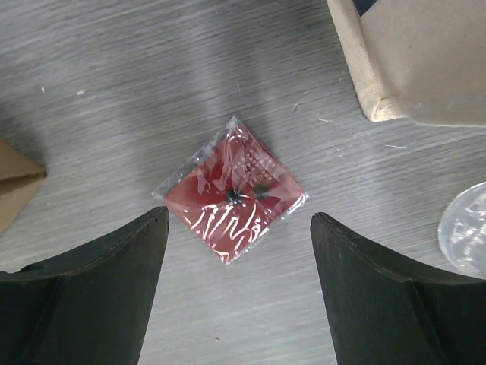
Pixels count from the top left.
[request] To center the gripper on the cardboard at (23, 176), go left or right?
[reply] It's left for the cardboard at (23, 176).
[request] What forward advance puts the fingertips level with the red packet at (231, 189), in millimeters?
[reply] Still 33 mm.
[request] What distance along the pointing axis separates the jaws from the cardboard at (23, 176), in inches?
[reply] Something like 1.1 in.
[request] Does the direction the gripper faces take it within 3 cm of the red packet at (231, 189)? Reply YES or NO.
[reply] YES
